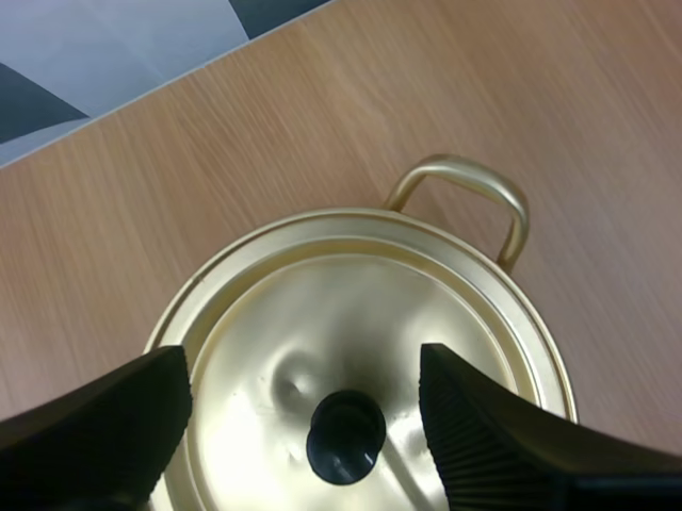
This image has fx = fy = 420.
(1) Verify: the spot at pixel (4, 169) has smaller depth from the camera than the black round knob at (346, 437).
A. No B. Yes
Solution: A.
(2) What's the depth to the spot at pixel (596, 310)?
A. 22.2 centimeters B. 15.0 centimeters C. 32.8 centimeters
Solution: A.
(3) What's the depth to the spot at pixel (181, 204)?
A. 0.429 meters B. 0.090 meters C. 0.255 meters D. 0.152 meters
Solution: C.
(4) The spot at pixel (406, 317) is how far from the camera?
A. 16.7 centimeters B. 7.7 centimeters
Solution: A.
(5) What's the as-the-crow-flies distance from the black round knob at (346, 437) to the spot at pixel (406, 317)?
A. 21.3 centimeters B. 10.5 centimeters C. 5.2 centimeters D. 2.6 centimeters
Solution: C.
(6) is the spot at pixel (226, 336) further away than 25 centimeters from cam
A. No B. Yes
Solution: A.
